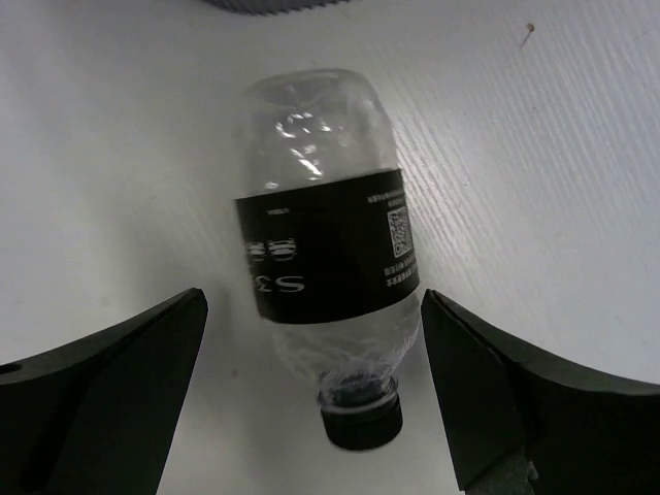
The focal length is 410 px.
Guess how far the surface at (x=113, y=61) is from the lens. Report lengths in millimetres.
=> The surface at (x=113, y=61) sits about 175 mm away.
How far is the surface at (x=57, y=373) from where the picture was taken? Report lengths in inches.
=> 2.8 in.
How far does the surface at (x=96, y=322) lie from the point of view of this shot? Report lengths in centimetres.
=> Approximately 19.3 cm.
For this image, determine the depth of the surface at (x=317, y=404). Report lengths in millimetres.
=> I'd say 193 mm.
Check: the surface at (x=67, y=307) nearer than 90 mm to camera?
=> No.
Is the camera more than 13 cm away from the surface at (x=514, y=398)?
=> No.
